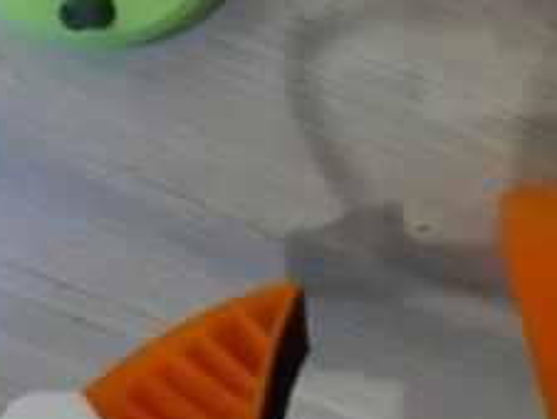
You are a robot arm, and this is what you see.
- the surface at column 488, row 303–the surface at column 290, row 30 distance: 0.106 meters
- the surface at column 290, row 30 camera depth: 0.279 meters
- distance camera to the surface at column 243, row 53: 0.283 meters
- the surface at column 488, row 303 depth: 0.289 meters
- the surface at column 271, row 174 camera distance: 0.292 meters
